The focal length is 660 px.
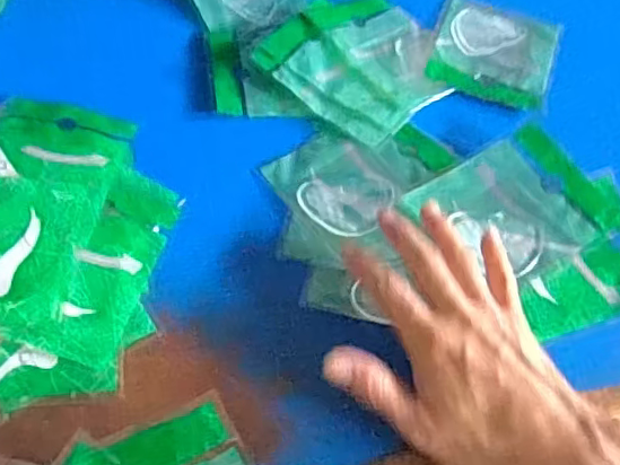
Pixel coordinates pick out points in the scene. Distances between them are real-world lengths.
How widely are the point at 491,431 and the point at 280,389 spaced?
12.3cm

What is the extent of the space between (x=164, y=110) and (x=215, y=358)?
21.1 centimetres

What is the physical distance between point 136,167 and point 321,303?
165 mm

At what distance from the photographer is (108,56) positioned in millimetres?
554

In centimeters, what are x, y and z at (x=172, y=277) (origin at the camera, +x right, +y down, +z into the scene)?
(-9.1, 2.9, 42.8)

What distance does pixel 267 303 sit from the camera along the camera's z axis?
43.0 centimetres

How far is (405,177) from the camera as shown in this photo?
19.68 inches

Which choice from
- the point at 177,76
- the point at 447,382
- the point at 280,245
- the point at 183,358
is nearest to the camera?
the point at 447,382

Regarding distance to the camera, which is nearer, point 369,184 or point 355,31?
point 369,184

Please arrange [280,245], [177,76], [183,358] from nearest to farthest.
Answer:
1. [183,358]
2. [280,245]
3. [177,76]

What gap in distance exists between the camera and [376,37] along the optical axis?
0.582 meters

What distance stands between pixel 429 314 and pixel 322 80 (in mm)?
239

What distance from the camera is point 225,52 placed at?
0.555 meters

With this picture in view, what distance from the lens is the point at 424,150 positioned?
0.518 m

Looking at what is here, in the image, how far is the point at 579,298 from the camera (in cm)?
44.9

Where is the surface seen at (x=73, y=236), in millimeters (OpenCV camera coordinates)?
(-153, 3, 416)

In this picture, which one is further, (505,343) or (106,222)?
(106,222)

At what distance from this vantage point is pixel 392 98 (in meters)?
0.542

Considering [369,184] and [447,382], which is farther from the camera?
[369,184]

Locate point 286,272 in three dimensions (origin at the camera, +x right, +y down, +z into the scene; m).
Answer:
(-0.016, 0.027, 0.442)

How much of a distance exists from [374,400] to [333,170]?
19.5 centimetres

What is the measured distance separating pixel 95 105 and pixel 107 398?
237 mm

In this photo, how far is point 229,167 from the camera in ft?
1.602
